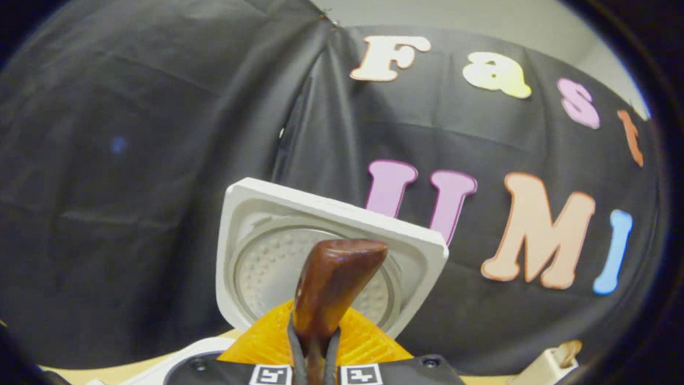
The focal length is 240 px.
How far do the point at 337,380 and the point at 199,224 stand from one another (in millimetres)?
666

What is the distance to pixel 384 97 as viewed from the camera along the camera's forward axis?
670mm

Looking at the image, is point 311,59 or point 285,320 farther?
point 311,59

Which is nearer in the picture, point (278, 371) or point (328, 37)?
point (278, 371)

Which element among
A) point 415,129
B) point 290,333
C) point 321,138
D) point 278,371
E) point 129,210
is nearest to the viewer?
point 278,371

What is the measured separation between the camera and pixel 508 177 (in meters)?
0.49

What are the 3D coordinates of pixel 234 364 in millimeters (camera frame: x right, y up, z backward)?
(-36, -70, -55)

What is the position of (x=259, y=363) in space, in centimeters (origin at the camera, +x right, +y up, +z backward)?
(-3.0, -7.5, -6.4)

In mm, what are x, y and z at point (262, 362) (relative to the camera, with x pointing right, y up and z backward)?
(-29, -75, -65)

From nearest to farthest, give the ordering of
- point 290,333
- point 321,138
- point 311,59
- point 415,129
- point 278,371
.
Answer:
point 278,371 < point 290,333 < point 415,129 < point 321,138 < point 311,59

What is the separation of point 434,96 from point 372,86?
21.3cm

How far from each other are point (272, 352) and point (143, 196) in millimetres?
583

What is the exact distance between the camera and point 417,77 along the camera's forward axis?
25.22 inches

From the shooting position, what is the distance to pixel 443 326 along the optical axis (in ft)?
1.51

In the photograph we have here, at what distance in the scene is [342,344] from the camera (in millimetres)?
86

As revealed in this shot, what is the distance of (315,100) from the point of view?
760 mm

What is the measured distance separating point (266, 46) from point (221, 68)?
9.66 inches

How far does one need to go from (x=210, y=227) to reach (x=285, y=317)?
2.033ft

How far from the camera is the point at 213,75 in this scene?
527 mm

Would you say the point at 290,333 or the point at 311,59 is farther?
the point at 311,59

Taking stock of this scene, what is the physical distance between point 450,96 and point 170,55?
0.78 meters

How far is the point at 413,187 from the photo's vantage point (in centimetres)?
60.5

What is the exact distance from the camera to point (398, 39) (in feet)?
2.38
